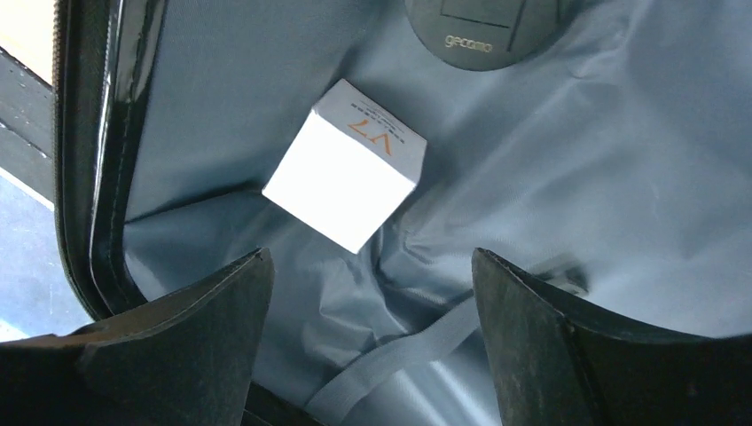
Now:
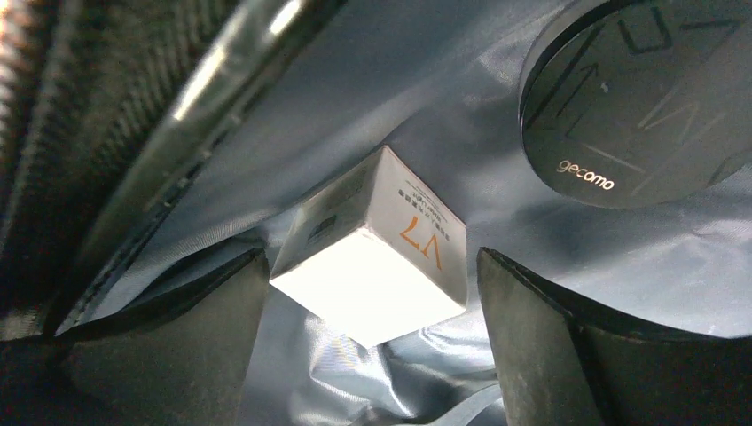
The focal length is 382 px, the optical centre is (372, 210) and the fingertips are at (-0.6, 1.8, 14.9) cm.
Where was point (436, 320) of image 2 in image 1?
[397, 205]
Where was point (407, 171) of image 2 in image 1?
[362, 95]
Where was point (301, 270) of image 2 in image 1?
[280, 169]
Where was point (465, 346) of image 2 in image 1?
[442, 256]
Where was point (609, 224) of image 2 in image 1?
[514, 87]
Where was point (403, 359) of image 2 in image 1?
[396, 284]
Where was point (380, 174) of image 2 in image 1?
[332, 90]
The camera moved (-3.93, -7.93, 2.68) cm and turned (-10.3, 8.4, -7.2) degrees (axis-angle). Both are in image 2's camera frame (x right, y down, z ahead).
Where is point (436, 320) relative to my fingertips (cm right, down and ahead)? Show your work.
In image 1: (397, 205)
Lens distortion: small
With the camera's turn undone = (397, 205) rotated by (10.3, -8.4, 7.2) degrees = (346, 135)
Parallax in y = 135 - 320 = -185 px
Pixels from centre = 135 - 210 = -75 px
Depth = (focal length * move down - pixels from centre * move ahead) / parallax = (382 * (-7.93) - (-75) * 2.68) / (-185) = (-3029.26 - (-201)) / (-185) = -2828.26 / (-185) = 15.3 cm
Right of the camera = (x - centre x) * depth / focal length = (436 - 372) * 15.3 / 382 = 2.6 cm
Down from the camera = (y - centre y) * depth / focal length = (320 - 210) * 15.3 / 382 = 4.4 cm
From the fingertips = (right, down, depth) - fingertips = (2.6, 4.4, 15.3) - (-0.6, 1.8, 14.9) = (3.2, 2.6, 0.4) cm
Would closing now pinch that exact spot? no
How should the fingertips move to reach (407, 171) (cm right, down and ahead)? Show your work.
In image 1: (362, 95)
Lens distortion: small
With the camera's turn undone = (362, 95) rotated by (10.3, -8.4, 7.2) degrees = (323, 9)
Parallax in y = 9 - 171 = -162 px
Pixels from centre = 9 - 210 = -201 px
Depth = (focal length * move down - pixels from centre * move ahead) / parallax = (382 * (-7.93) - (-201) * 2.68) / (-162) = (-3029.26 - (-538.68)) / (-162) = -2490.58 / (-162) = 15.4 cm
Right of the camera = (x - centre x) * depth / focal length = (407 - 372) * 15.4 / 382 = 1.4 cm
Down from the camera = (y - centre y) * depth / focal length = (171 - 210) * 15.4 / 382 = -1.6 cm
From the fingertips = (right, down, depth) - fingertips = (1.4, -1.6, 15.4) - (-0.6, 1.8, 14.9) = (2.0, -3.4, 0.5) cm
Would closing now pinch that exact spot? no
